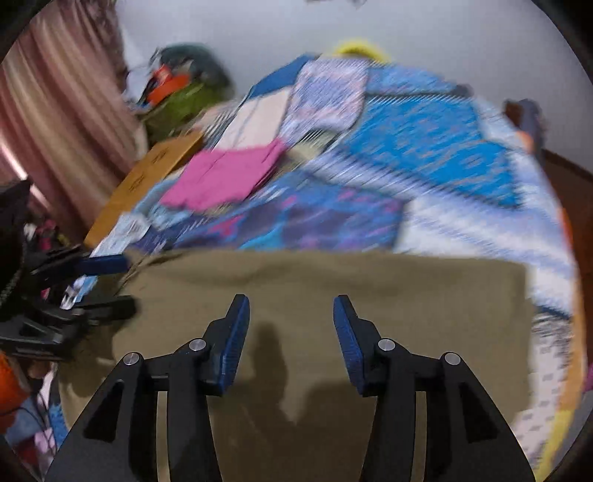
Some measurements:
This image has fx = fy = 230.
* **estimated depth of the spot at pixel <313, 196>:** 215 millimeters
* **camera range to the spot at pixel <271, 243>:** 204 millimeters
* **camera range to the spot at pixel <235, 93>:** 1362 millimeters
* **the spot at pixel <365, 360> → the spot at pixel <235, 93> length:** 1779 millimeters
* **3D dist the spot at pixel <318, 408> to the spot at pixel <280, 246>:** 134 millimeters
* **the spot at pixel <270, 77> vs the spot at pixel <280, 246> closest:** The spot at pixel <280, 246>
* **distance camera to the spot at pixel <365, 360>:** 69 millimeters
